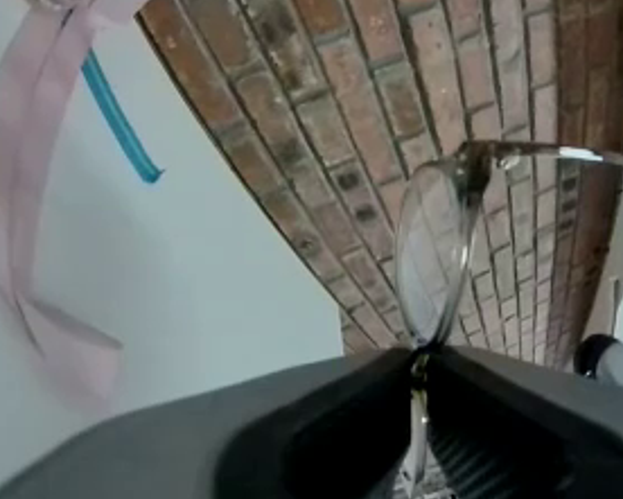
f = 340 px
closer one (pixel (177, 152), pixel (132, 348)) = pixel (132, 348)
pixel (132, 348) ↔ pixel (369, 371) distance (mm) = 242
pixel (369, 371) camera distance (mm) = 92
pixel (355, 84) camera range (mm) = 420
